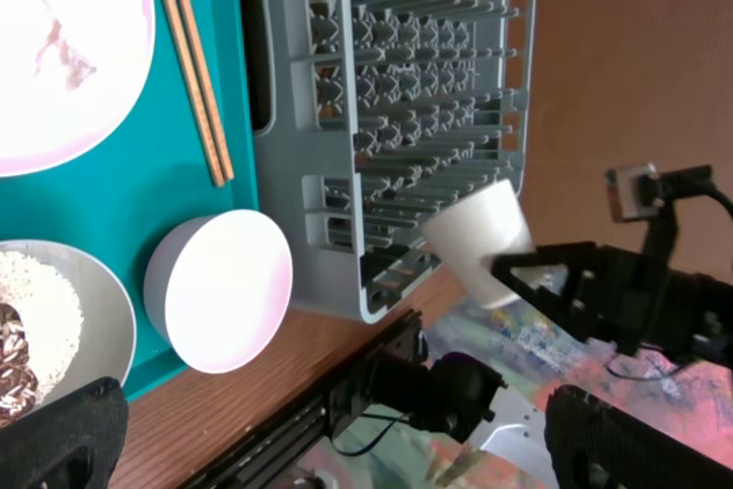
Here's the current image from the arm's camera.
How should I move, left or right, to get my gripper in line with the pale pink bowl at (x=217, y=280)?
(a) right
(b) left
(b)

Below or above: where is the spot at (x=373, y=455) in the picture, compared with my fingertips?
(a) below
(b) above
(a)

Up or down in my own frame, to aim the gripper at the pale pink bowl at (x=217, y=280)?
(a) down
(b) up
(a)

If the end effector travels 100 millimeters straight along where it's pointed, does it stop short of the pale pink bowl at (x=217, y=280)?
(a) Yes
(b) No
(a)

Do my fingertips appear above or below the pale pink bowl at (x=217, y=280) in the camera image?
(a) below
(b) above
(a)

